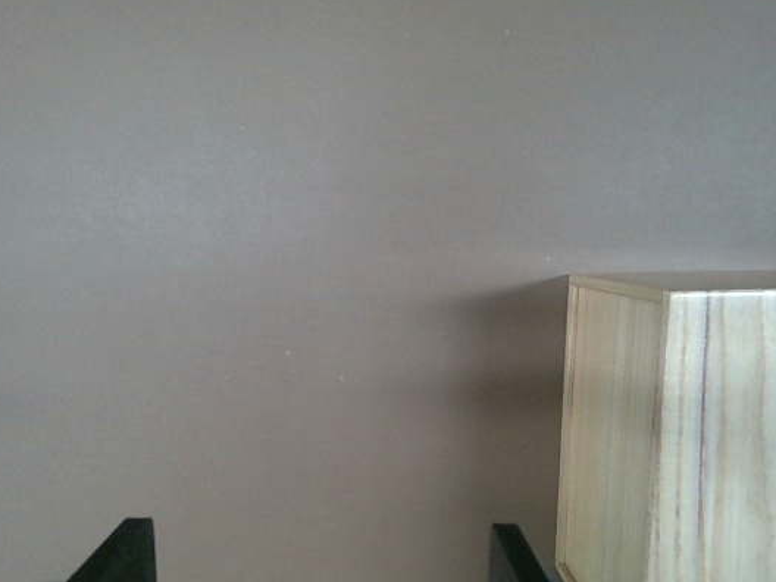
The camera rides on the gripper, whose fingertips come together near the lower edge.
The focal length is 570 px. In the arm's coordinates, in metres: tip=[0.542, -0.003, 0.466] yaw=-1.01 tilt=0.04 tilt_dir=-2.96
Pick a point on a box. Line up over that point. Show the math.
Box: pixel (692, 454)
Where the gripper would land: (356, 343)
Error right in the picture: about 0.259 m
Error up in the picture: about -0.063 m
Picture right, in the arm's axes = (cos(yaw), sin(yaw)) = (cos(-1.01), sin(-1.01)) = (0.532, -0.847)
Picture up, in the arm's axes = (-sin(yaw), cos(yaw)) = (0.847, 0.532)
Move = error right * picture right + error up * picture up = 0.259 * (0.532, -0.847) + (-0.063) * (0.847, 0.532) = (0.084, -0.253) m
Target = tip + move = (0.542, -0.003) + (0.084, -0.253) = (0.626, -0.256) m
Distance to move = sqrt(0.084^2 + (-0.253)^2) = 0.267 m
Lined up before the move (within 0.02 m)? 0.267 >= 0.02, so no
